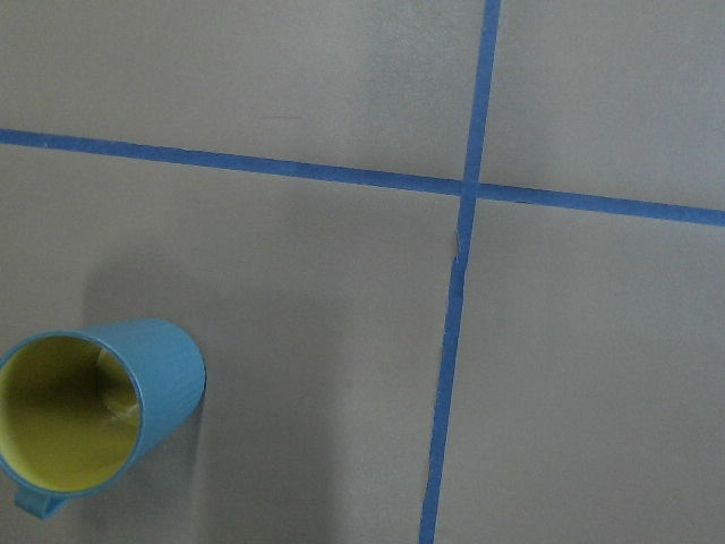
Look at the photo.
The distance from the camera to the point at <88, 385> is thirty-four centimetres.
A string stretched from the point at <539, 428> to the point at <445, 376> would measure seven centimetres.
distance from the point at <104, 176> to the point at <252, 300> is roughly thirteen centimetres
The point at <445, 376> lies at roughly thirty-four centimetres from the camera.
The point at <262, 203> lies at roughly thirty-five centimetres from the camera.
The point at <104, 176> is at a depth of thirty-five centimetres.
